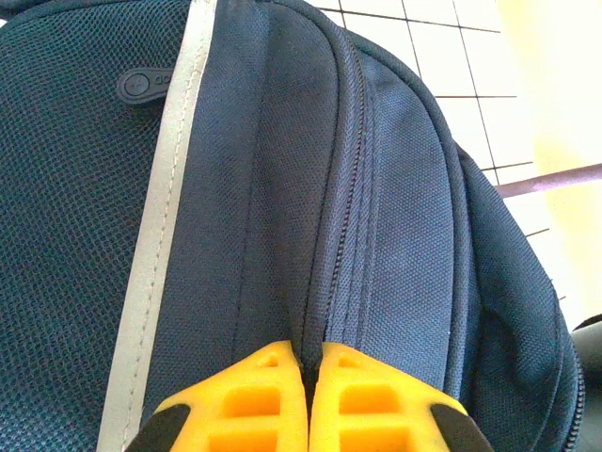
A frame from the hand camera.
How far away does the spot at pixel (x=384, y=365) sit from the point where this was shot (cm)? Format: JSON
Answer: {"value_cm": 7.7}
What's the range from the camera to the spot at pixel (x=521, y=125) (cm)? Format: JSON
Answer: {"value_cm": 54.2}
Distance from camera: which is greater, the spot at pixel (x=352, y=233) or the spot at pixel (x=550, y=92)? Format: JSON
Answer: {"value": "spot at pixel (x=550, y=92)"}
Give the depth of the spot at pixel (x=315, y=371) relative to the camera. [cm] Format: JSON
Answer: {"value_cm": 7.6}
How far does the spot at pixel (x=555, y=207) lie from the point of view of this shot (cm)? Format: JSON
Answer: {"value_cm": 54.8}
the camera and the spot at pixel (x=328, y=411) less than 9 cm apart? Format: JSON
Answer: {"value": true}
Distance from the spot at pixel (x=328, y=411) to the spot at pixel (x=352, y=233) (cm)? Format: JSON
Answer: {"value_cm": 4.6}
